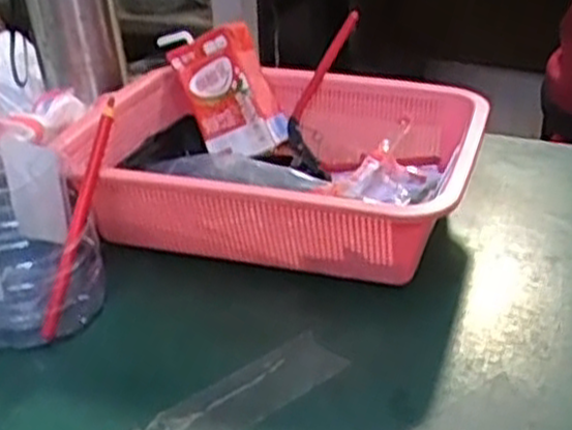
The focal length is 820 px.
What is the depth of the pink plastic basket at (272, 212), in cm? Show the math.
Edges: (61, 133), (464, 195)
Physical span ≈ 31.9 cm
Span in the image = √((464 − 61)² + (195 − 133)²) = 408 px
Distance from the camera = focal length × physical span ÷ span in the image = 820 × 31.9 ÷ 408 = 64.1 cm
